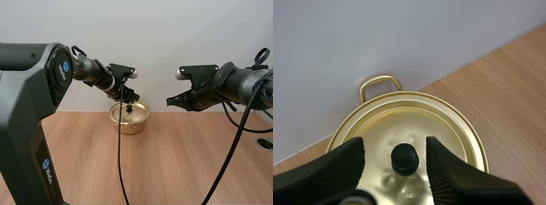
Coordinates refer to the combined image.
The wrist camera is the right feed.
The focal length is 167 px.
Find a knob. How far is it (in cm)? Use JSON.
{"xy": [404, 159], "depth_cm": 14.8}
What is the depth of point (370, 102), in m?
0.203
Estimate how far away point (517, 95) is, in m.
0.300
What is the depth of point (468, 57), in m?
0.317
